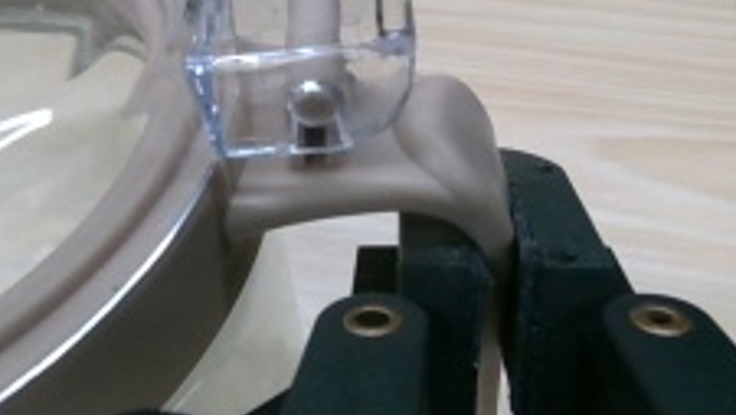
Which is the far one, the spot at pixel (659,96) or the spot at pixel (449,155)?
The spot at pixel (659,96)
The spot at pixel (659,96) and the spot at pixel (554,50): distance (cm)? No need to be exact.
3cm
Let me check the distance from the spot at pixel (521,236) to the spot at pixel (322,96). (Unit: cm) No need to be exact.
3cm
